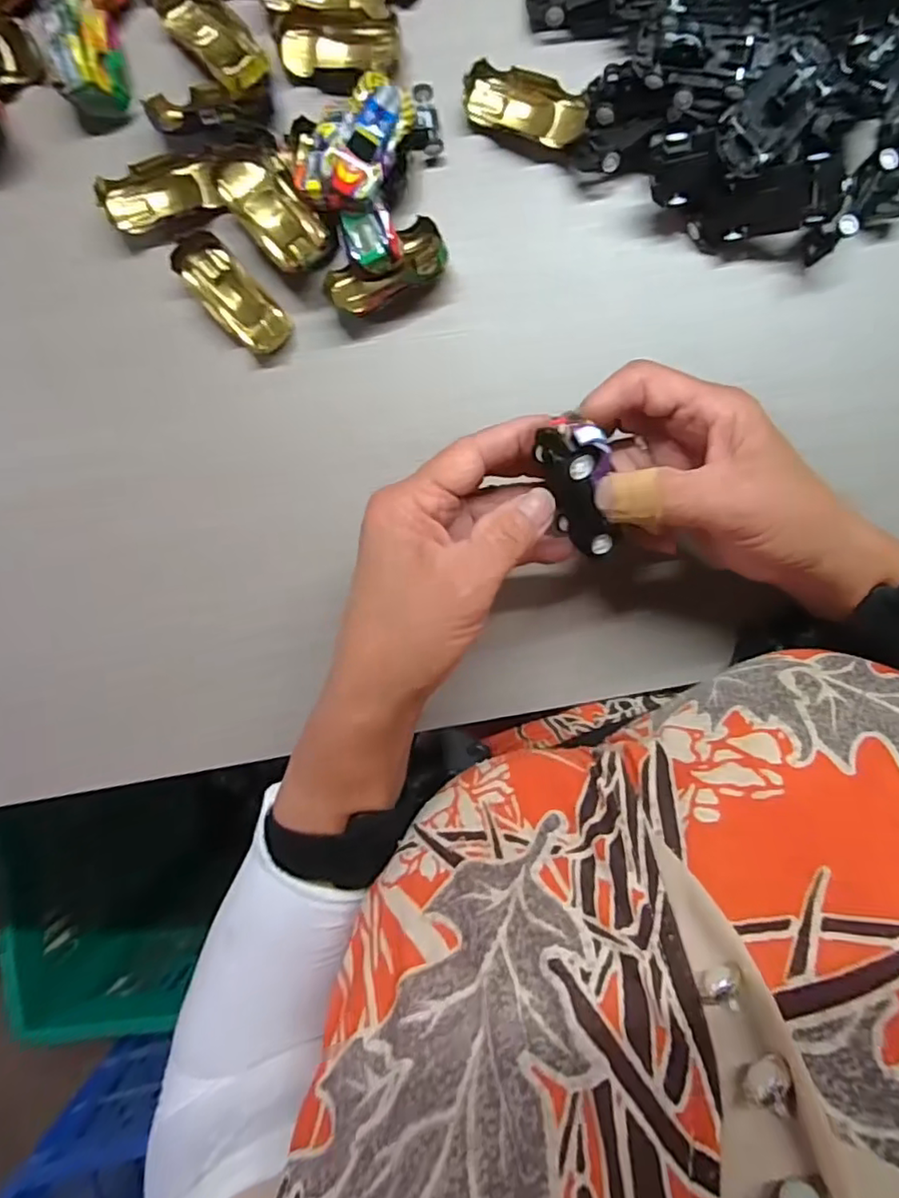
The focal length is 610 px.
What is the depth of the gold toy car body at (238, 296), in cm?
31.0
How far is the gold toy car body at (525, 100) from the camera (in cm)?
31.2
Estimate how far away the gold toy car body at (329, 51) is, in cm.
31.3
